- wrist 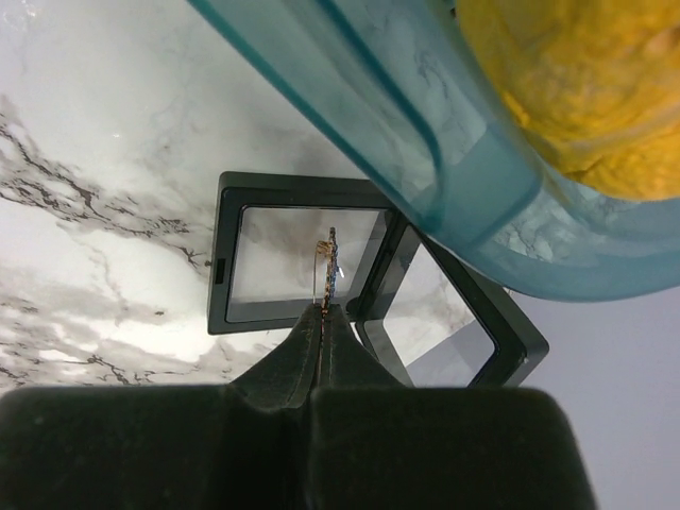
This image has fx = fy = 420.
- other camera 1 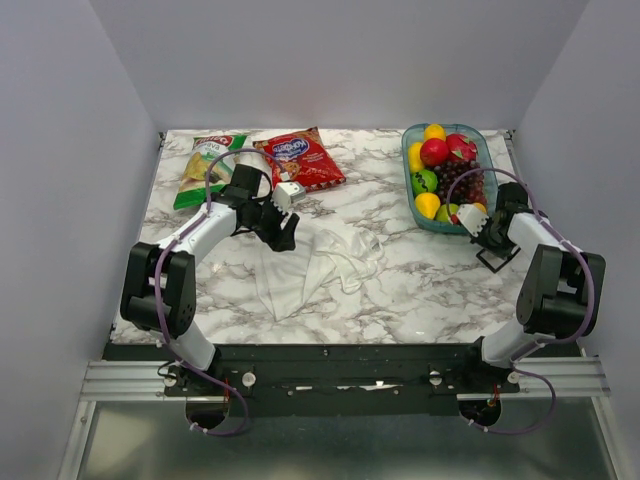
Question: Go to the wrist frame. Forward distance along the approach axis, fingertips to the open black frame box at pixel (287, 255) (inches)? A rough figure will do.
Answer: 1 inch

